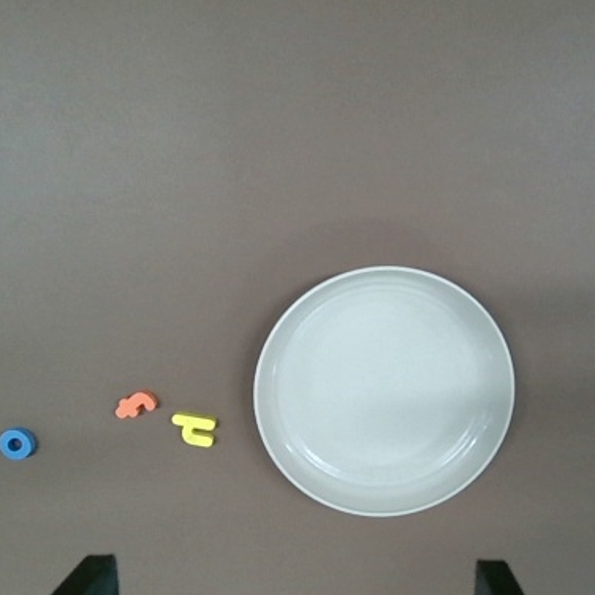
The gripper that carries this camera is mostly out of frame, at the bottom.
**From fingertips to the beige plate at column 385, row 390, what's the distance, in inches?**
about 12.7 in

